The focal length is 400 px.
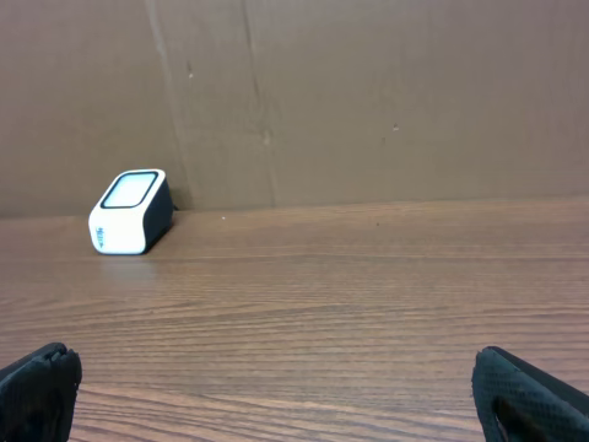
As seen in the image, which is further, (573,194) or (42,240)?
(42,240)

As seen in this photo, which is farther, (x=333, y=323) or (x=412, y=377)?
(x=333, y=323)

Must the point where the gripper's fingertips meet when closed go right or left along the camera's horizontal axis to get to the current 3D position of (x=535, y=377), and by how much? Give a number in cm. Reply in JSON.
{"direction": "right", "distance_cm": 4.8}

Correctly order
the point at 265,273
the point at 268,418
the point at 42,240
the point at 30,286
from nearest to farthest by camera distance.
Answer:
the point at 268,418
the point at 265,273
the point at 30,286
the point at 42,240

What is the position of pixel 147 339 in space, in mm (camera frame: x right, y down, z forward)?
(-148, 119, 396)

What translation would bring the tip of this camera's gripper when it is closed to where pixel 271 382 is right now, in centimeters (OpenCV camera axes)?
(-1.6, 9.9, 23.4)

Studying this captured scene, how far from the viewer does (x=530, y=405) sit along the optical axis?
75 mm

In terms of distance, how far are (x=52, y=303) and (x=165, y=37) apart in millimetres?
401

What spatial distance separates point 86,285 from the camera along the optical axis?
50.7cm

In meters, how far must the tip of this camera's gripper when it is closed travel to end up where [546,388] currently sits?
0.05

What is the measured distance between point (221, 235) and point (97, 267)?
7.02 inches

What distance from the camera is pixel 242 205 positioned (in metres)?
0.68

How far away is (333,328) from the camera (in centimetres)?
38.0

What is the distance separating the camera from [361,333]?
0.37 meters

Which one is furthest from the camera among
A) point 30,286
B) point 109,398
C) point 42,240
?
point 42,240

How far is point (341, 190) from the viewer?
636mm

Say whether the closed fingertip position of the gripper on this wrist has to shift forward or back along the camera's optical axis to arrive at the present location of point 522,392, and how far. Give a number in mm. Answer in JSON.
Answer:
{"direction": "back", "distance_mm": 18}

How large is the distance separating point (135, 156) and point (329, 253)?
0.39m

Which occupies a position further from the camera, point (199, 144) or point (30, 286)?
point (199, 144)

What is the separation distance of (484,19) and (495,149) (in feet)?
0.56

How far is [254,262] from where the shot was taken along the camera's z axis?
0.51 meters

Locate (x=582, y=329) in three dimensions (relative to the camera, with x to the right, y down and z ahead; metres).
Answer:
(0.244, 0.092, 0.341)

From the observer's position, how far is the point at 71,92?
651 mm

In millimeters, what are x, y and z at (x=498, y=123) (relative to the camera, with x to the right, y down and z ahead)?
(279, -133, 548)

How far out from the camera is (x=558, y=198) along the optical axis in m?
0.57

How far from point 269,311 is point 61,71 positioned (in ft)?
1.77

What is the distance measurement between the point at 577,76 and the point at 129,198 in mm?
622
